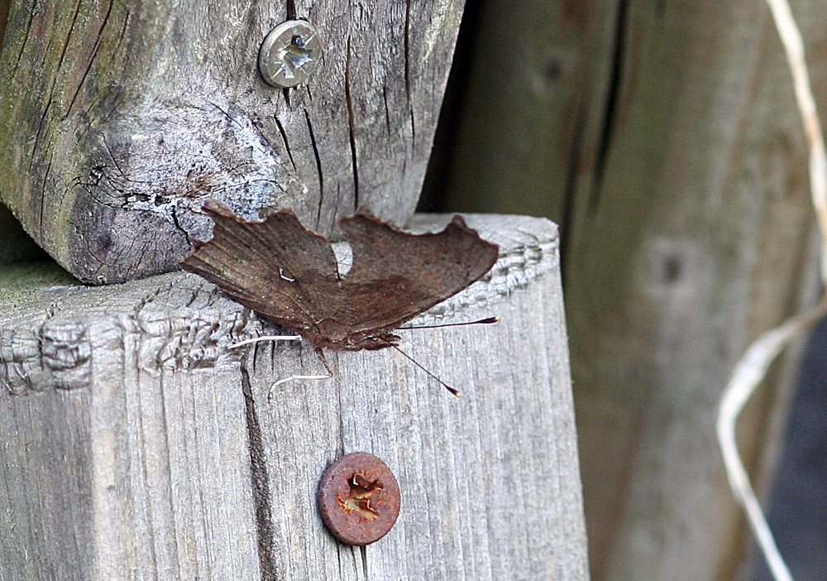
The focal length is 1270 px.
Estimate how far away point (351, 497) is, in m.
0.143
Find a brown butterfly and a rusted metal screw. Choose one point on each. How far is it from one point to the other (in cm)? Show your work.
Brown butterfly: pixel (315, 277), depth: about 13.6 cm
Rusted metal screw: pixel (359, 498), depth: about 14.4 cm
Difference in the image plane: about 2.5 cm
Depth difference = 14.4 - 13.6 = 0.8 cm
Distance = sqrt(difference in the image plane^2 + depth difference^2) = sqrt(2.5^2 + 0.8^2) = 2.6 cm
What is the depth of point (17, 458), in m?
0.133
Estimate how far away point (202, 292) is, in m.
0.140
